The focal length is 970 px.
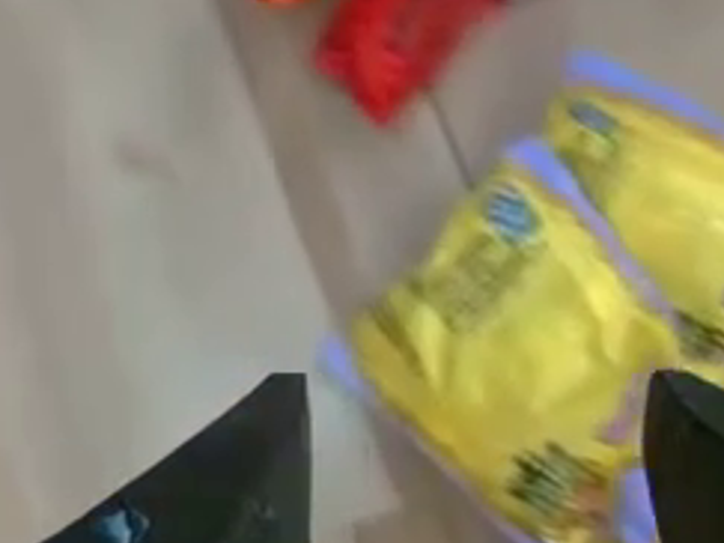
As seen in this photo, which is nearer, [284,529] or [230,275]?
[284,529]

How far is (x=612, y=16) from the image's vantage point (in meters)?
0.250

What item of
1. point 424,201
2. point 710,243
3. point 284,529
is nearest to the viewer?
point 284,529

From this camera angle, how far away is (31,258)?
255 millimetres

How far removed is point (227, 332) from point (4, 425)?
60 millimetres

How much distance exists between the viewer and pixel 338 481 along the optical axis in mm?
238

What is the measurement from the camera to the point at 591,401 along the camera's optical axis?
208 mm

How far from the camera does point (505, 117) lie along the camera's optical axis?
24.8 centimetres

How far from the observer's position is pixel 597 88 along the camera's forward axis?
231mm

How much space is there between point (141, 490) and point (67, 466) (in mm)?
181

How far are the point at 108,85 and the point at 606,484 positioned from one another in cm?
16.2

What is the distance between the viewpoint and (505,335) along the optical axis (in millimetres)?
218

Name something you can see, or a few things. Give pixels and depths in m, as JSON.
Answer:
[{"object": "yellow packets", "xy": [612, 296], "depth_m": 0.217}]

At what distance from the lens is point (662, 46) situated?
247mm

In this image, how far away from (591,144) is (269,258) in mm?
85

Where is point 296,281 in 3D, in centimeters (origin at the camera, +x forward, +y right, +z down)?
(24.7, -1.6, 0.2)

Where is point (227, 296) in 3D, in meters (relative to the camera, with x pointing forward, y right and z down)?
(0.248, -0.033, 0.006)

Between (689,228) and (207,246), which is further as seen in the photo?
(207,246)
